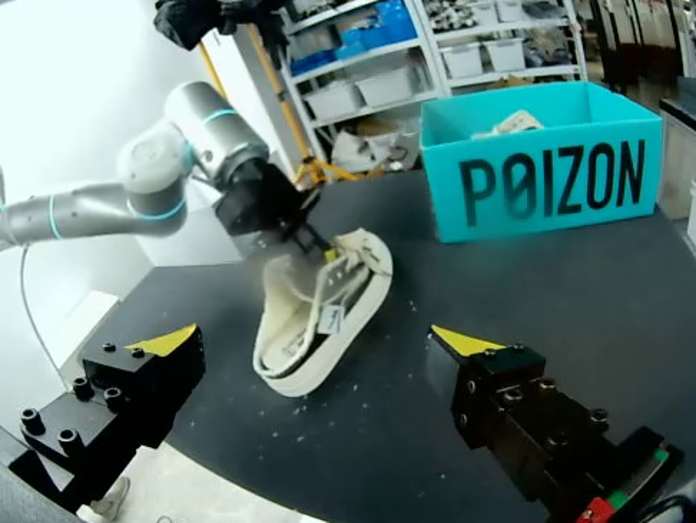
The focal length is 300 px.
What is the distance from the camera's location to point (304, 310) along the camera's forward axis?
355 mm

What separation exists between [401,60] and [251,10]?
118.6cm

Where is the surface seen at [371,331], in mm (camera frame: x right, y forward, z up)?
(30, 370, -87)

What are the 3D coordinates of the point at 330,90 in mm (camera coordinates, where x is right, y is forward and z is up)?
(-119, 2110, 1330)

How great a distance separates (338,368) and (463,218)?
0.871ft

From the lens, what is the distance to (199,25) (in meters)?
1.07

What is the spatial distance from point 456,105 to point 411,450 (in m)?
0.60

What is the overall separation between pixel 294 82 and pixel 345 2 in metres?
0.82

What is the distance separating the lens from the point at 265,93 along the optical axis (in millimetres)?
2123

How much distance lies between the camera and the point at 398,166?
1.82 meters

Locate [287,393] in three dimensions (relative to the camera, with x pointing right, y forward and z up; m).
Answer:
(-0.064, 0.313, -0.149)

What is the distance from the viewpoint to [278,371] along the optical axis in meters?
0.31

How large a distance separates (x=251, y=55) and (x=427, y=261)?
7.885ft

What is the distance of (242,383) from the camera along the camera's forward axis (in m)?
0.36

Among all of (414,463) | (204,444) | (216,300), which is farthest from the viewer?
(216,300)

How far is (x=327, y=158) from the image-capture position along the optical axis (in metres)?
2.73

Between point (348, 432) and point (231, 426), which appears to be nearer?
point (348, 432)

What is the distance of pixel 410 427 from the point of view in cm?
25.8

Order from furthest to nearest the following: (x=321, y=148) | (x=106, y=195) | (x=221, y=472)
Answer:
1. (x=321, y=148)
2. (x=106, y=195)
3. (x=221, y=472)

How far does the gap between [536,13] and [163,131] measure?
233.5cm

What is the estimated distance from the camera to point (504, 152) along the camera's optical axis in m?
0.33

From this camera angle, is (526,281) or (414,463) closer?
(414,463)

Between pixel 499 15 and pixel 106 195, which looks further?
pixel 499 15
